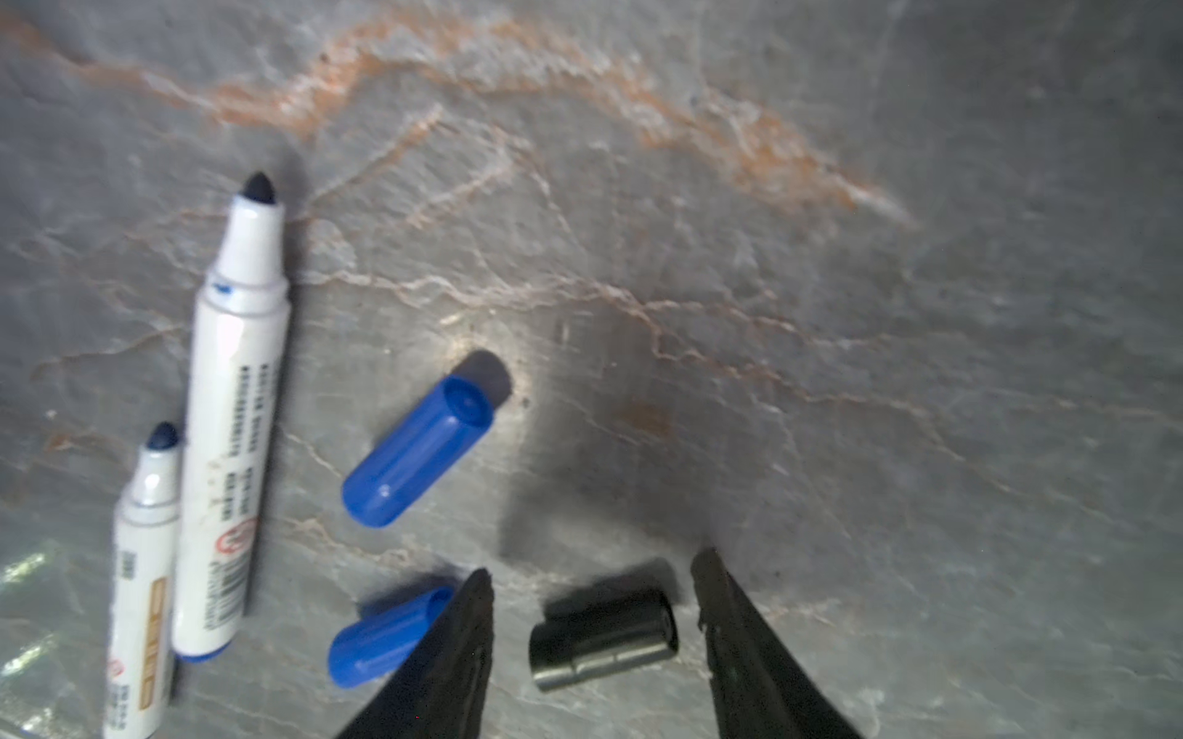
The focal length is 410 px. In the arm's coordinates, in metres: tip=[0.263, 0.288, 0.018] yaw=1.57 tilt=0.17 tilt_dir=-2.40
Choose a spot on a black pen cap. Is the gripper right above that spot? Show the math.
Black pen cap: at (601, 639)
Going straight down, the gripper lands at: (597, 568)
Gap right in the image ~ 0.001 m
Gap up in the image ~ -0.013 m
Image right, in the arm's axes = (cos(yaw), sin(yaw)) = (cos(1.57), sin(1.57)) = (0.001, 1.000)
Image up, in the arm's axes = (-sin(yaw), cos(yaw)) = (-1.000, 0.001)
Move = gap right * image right + gap up * image up = 0.001 * (0.001, 1.000) + (-0.013) * (-1.000, 0.001) = (0.013, 0.001) m
Goal = tip + move = (0.263, 0.288) + (0.013, 0.001) = (0.276, 0.289) m
Distance to move = sqrt(0.013**2 + 0.001**2) = 0.013 m
Lined up (within 0.02 m)? 0.013 < 0.02, so yes
